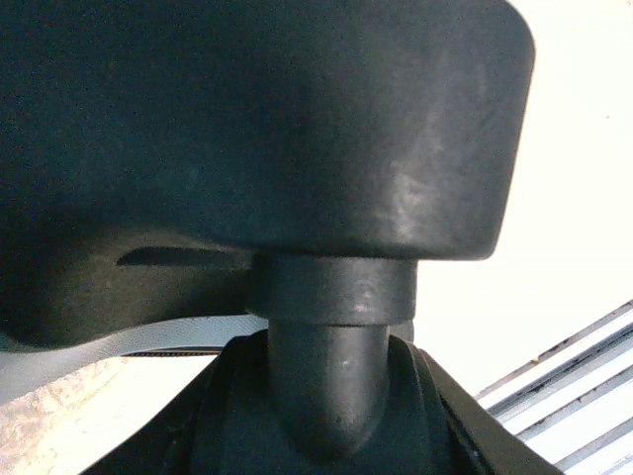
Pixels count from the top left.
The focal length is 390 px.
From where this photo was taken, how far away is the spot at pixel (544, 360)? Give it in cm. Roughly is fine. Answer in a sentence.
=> Seen from the camera, the spot at pixel (544, 360) lies at a depth of 25 cm.
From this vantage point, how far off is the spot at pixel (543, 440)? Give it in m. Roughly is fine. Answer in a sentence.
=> Looking through the camera, the spot at pixel (543, 440) is about 0.25 m away.
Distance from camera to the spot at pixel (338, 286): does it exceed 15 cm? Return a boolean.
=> False
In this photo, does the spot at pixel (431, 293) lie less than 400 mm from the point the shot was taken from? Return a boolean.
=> True
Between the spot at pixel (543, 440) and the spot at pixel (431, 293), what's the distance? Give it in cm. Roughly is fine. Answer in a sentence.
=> Taking depth into account, the spot at pixel (543, 440) and the spot at pixel (431, 293) are 12 cm apart.
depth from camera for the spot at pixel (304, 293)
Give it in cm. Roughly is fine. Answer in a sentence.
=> The range from the camera to the spot at pixel (304, 293) is 6 cm.
